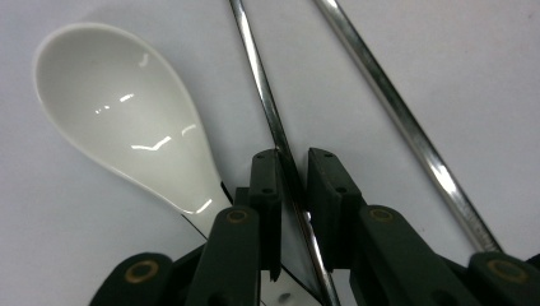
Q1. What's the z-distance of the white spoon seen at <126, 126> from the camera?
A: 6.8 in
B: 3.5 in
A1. B

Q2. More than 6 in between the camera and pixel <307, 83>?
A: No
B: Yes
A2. A

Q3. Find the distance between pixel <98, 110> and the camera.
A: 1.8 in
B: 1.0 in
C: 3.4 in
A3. C

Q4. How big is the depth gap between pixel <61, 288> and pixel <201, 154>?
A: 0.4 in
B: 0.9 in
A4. B

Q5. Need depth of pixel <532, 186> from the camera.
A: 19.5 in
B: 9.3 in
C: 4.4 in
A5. C

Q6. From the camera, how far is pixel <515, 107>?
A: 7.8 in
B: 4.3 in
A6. B

